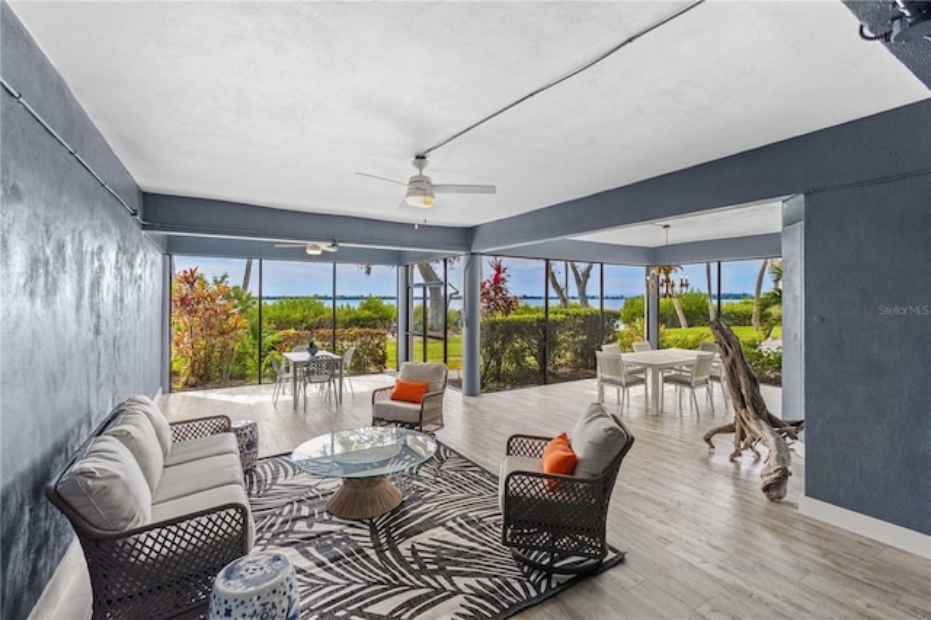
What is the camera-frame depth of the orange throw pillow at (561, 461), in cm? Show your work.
Edge pixels: (558, 434), (558, 488)
Physical span across the line of sight ~ 31.7 cm
Apparent span = 488 - 434 = 54 px
Focal length ~ 430 px
Depth = focal length * physical span / apparent span = 430 * 31.7 / 54 = 252.4 cm
